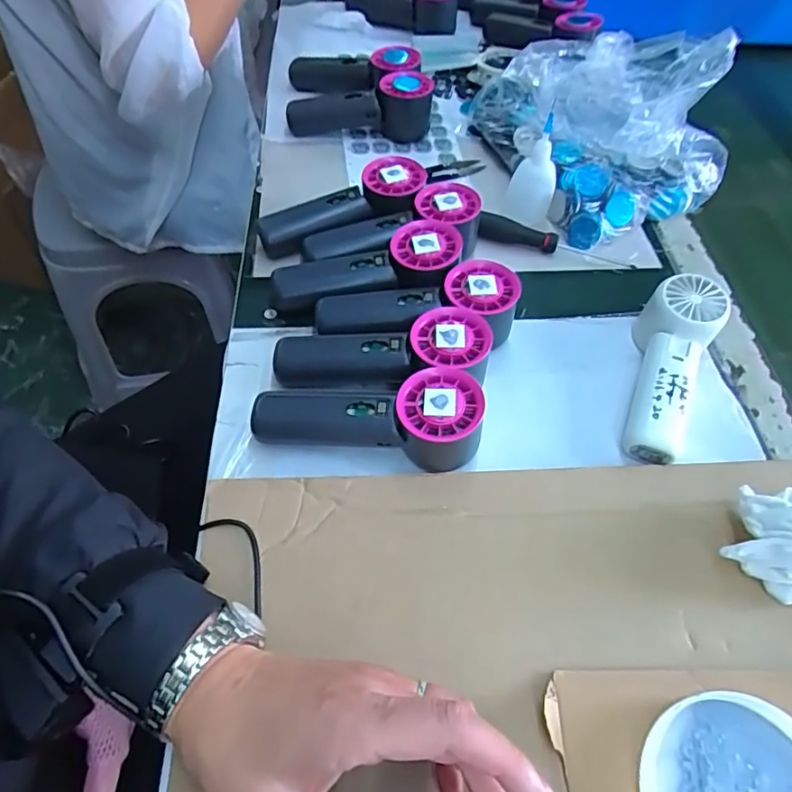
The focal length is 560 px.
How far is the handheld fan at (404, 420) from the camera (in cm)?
38.2
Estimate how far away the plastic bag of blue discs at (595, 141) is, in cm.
56.9
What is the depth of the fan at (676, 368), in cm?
41.7
